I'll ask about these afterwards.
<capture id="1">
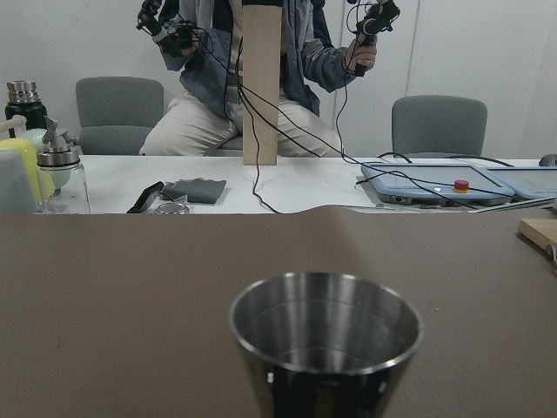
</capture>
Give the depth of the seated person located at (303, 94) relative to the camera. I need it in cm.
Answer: 147
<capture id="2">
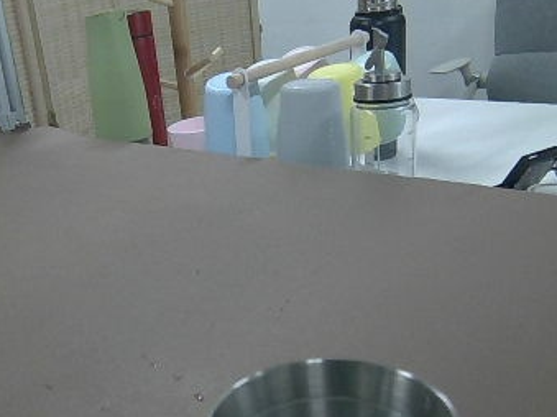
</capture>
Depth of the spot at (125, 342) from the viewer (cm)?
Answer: 41
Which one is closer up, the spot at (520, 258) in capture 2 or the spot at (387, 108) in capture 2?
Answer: spot at (520, 258) in capture 2
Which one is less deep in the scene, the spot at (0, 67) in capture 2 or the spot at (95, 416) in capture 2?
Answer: spot at (95, 416) in capture 2
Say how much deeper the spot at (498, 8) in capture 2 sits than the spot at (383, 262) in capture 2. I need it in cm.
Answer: 179
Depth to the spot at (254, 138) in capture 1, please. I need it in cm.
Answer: 107
